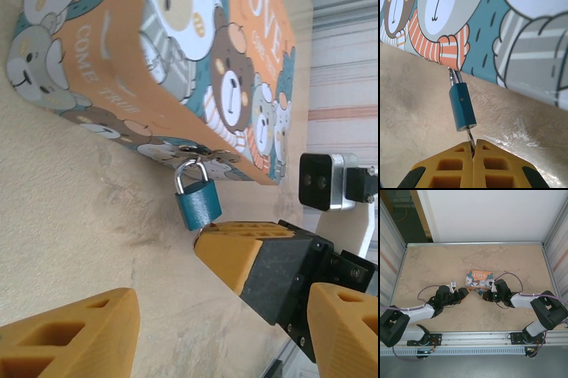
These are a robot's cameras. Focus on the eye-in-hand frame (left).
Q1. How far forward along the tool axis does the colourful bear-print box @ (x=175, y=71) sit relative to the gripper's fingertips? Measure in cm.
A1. 4.4cm

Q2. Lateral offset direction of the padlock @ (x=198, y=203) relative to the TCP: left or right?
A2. left

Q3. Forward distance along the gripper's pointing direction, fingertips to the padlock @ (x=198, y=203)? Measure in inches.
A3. 3.6in

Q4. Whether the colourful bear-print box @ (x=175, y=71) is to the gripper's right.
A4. no

